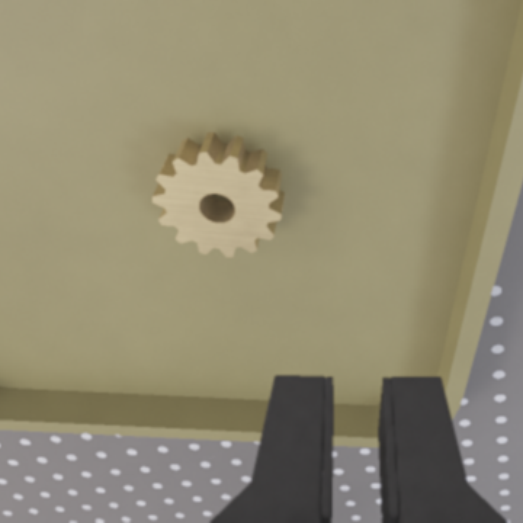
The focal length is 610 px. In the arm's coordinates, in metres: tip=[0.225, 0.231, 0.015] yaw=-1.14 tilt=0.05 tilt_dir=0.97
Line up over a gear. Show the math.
Gear: pixel (224, 177)
Spot straight below the gripper: (360, 135)
Error right in the picture ≈ -0.044 m
Error up in the picture ≈ -0.009 m
Picture right, in the arm's axes = (cos(yaw), sin(yaw)) = (cos(-1.14), sin(-1.14)) = (0.418, -0.909)
Picture up, in the arm's axes = (-sin(yaw), cos(yaw)) = (0.909, 0.418)
Move = error right * picture right + error up * picture up = -0.044 * (0.418, -0.909) + (-0.009) * (0.909, 0.418) = (-0.027, 0.036) m
New position = tip + move = (0.225, 0.231) + (-0.027, 0.036) = (0.198, 0.267) m
Distance to move = sqrt((-0.027)^2 + 0.036^2) = 0.045 m
Lined up to begin with (within 0.02 m)? 0.045 >= 0.02, so no
